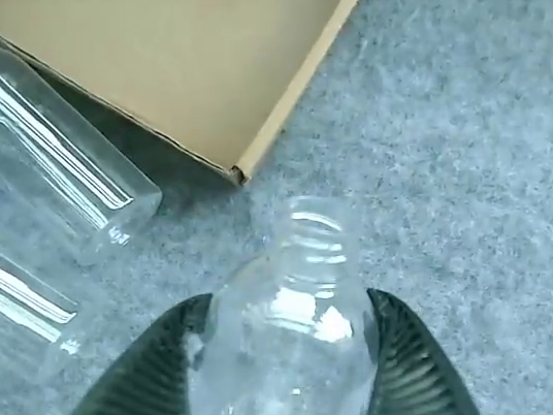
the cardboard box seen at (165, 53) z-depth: 21.8 cm.
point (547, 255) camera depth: 21.6 cm.
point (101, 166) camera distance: 18.2 cm.
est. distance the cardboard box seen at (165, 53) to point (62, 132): 6.2 cm.
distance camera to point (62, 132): 18.5 cm.
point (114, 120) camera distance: 21.5 cm.
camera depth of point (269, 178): 21.5 cm.
